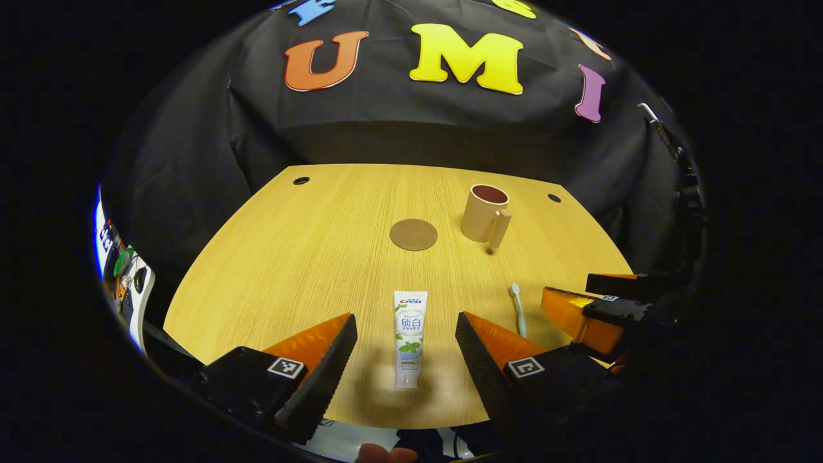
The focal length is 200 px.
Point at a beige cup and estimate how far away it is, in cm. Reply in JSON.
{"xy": [487, 216], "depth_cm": 33.3}
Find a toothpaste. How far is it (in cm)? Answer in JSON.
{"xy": [409, 299], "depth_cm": 25.4}
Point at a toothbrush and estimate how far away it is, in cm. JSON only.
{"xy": [515, 288], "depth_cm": 27.8}
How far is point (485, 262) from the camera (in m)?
0.333
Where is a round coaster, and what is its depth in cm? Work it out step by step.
Position in the image: (413, 233)
Edge pixels: (389, 234), (436, 234)
Apparent size = 436 − 389 = 47 px
True size ≈ 8.7 cm
Distance from the camera = focal length × true size / apparent size = 200 × 8.7 / 47 = 37.0 cm
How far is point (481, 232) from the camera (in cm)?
35.8
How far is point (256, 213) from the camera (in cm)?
38.4
